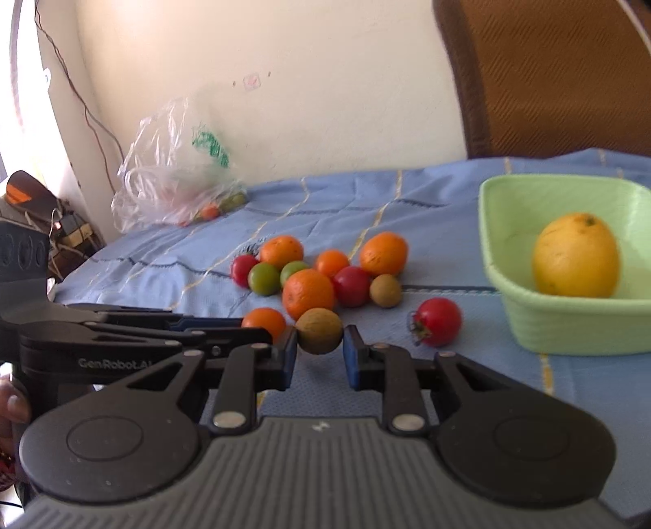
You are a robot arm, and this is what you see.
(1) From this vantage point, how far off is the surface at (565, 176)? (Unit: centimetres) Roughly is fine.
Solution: 19
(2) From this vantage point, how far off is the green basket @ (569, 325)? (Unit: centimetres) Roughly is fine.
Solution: 10
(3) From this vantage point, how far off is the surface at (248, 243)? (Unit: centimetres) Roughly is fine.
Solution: 36
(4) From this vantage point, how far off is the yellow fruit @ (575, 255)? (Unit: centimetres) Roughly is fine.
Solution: 12
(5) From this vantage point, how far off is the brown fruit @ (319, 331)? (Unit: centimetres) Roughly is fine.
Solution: 14
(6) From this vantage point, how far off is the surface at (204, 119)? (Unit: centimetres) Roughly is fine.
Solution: 51
